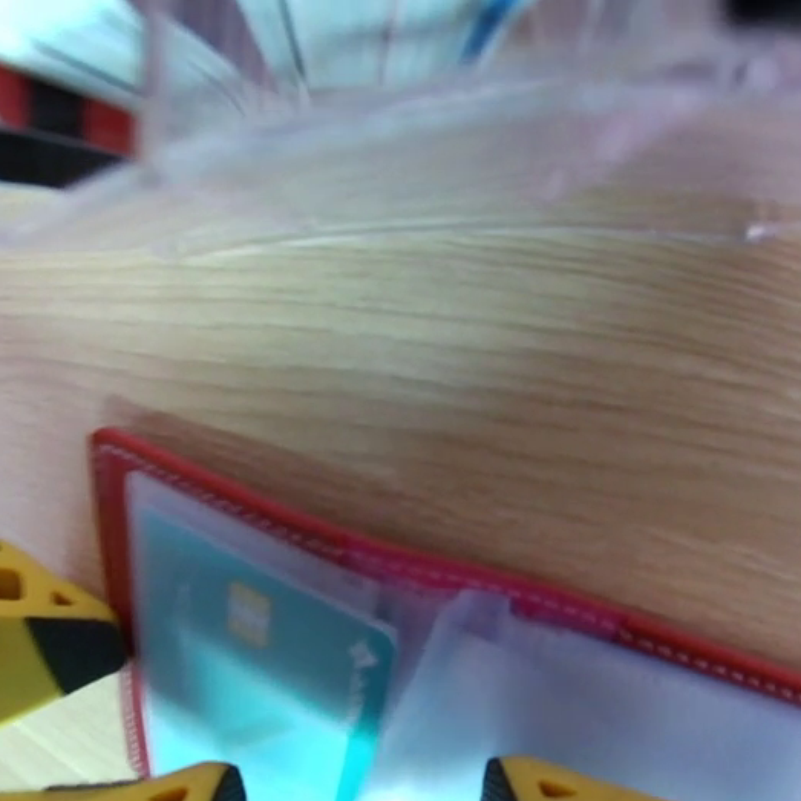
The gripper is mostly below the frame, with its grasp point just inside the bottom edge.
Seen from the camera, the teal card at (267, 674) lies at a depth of 11.3 cm.
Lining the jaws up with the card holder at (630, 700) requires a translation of 3.8 cm to the right and 1.7 cm up.
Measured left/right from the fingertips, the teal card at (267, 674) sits 1.8 cm to the left.
